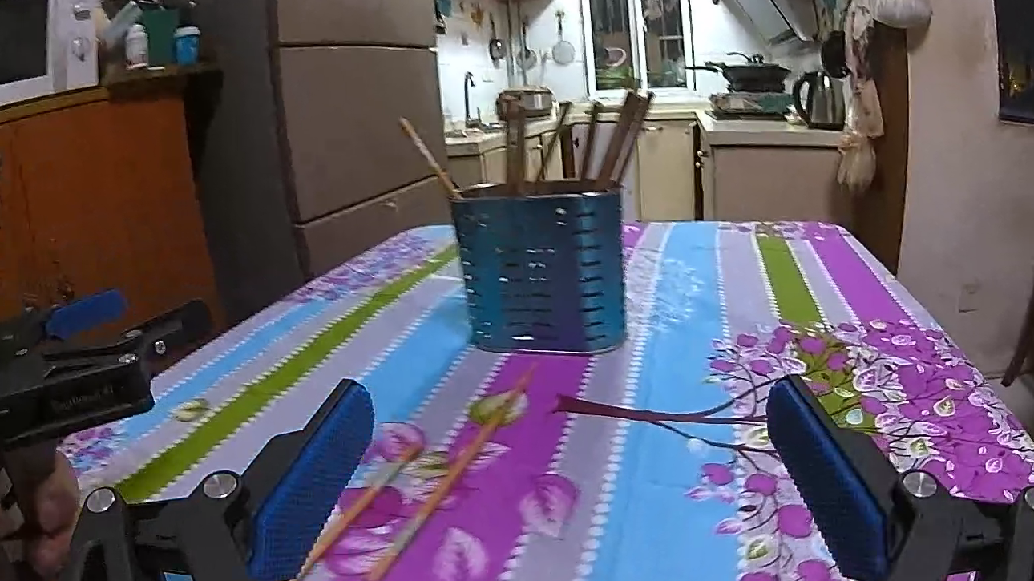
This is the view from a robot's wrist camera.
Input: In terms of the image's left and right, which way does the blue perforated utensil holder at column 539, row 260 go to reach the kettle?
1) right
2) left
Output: 1
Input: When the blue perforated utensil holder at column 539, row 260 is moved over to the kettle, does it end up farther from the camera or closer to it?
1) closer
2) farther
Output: 2
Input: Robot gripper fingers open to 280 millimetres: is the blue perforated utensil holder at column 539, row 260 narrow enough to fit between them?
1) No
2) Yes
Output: 2
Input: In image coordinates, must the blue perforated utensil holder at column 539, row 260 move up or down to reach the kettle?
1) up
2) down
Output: 1
